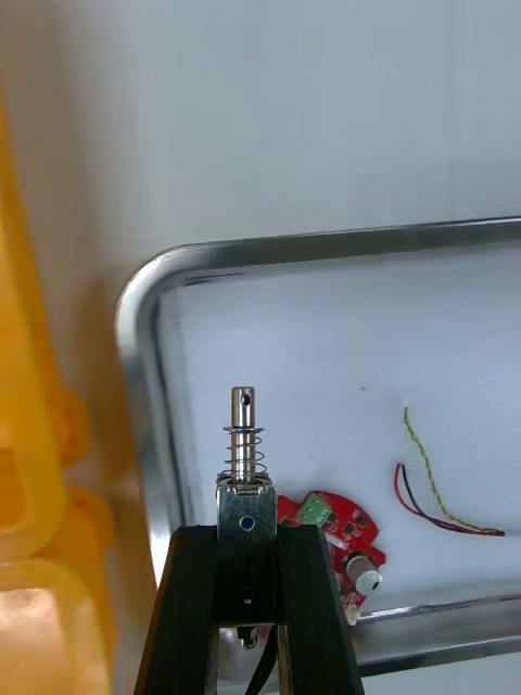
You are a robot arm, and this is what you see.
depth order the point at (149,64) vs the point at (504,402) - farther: The point at (504,402).
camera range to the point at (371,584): 9.5 inches.
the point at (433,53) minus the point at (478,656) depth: -1.6 inches.
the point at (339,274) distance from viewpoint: 8.9 inches.
